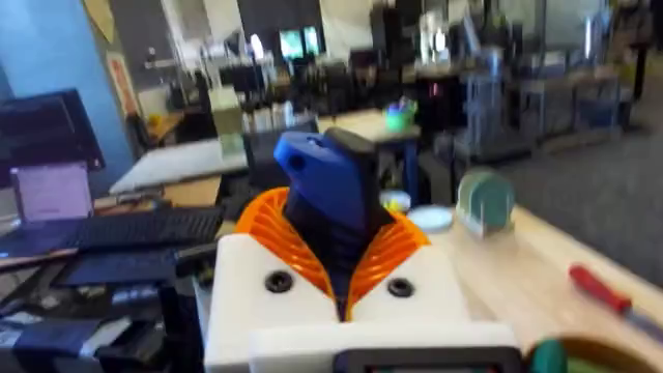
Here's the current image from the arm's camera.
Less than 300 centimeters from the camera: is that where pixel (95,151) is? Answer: yep
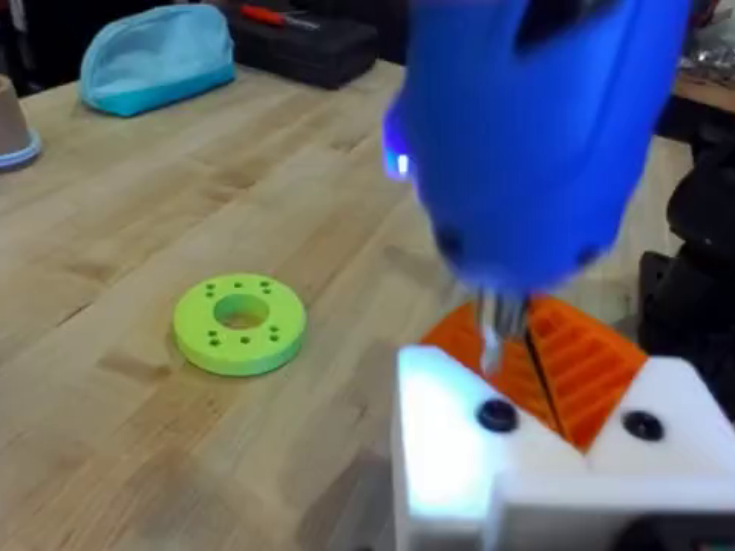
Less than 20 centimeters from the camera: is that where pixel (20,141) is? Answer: nope
